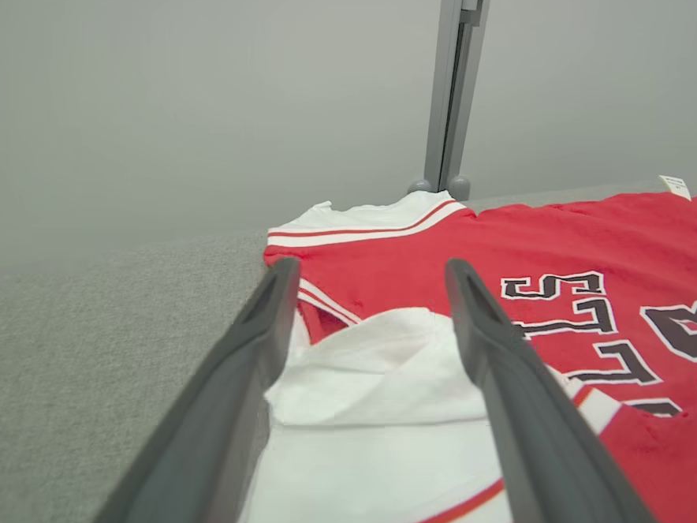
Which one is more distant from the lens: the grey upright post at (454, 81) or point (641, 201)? the grey upright post at (454, 81)
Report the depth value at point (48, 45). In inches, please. 17.3 inches
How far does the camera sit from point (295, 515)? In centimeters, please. 14.3 centimeters
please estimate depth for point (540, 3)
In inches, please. 18.9 inches
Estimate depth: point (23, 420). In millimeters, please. 187 millimeters
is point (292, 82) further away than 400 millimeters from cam yes
